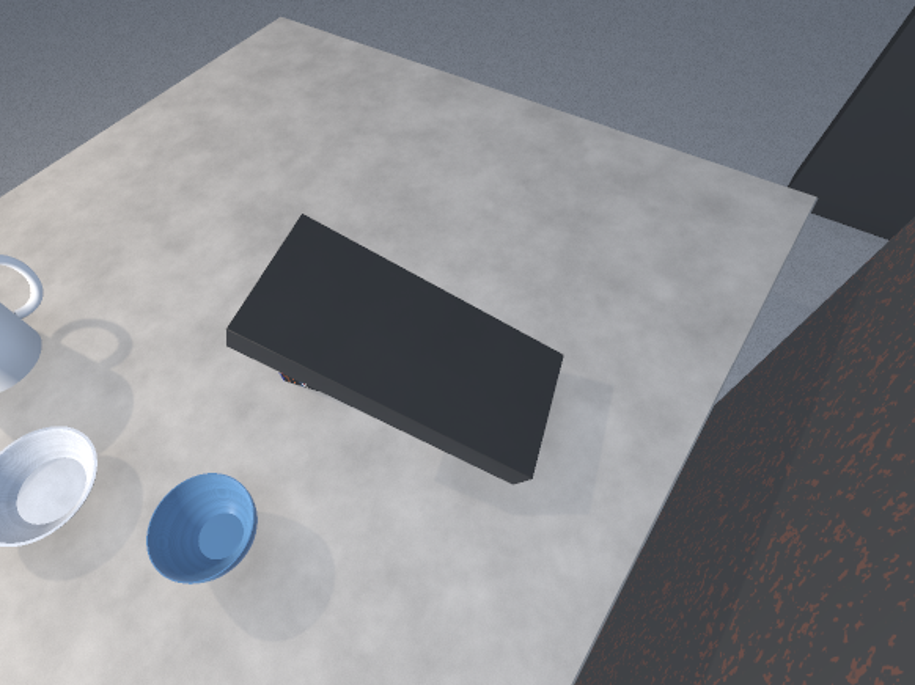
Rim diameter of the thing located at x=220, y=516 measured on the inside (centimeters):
7.9
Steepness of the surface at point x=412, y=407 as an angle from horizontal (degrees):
24
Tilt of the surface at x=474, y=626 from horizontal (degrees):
0
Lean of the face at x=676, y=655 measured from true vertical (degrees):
0
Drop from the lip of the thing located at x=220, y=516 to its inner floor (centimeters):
3.7
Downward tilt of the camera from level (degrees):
56
